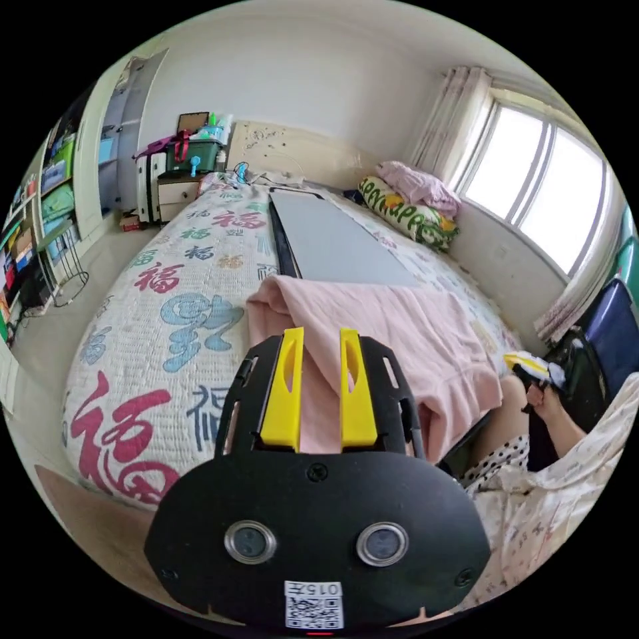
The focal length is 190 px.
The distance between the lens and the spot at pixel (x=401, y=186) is 1.50 m.
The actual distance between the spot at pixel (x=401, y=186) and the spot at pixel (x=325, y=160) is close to 1.14 m.
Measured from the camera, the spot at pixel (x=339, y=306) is 0.43 m away.
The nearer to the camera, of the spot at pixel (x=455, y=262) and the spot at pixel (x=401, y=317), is the spot at pixel (x=401, y=317).
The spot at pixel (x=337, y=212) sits 1.24 m from the camera.
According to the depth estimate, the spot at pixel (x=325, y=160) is 1.89 m from the camera.
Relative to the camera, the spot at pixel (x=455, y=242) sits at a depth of 1.68 m.
